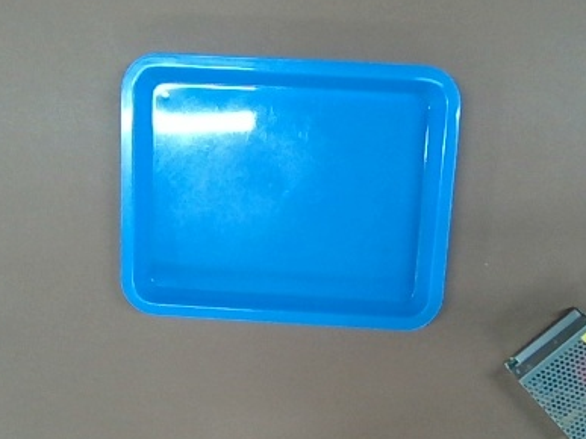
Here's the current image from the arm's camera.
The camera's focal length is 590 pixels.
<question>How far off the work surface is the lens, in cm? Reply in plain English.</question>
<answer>The camera is 62.1 centimetres above the work surface.</answer>
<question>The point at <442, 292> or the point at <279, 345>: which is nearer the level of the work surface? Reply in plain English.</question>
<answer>The one that's lower is the point at <279, 345>.</answer>
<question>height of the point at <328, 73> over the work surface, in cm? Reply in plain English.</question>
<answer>The point at <328, 73> is 2.7 centimetres above the work surface.</answer>
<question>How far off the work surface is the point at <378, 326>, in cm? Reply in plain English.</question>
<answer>Measured up from the work surface, the point at <378, 326> is at 2.9 centimetres.</answer>
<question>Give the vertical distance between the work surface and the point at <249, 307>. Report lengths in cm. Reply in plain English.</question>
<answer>Measured up from the work surface, the point at <249, 307> is at 2.4 centimetres.</answer>
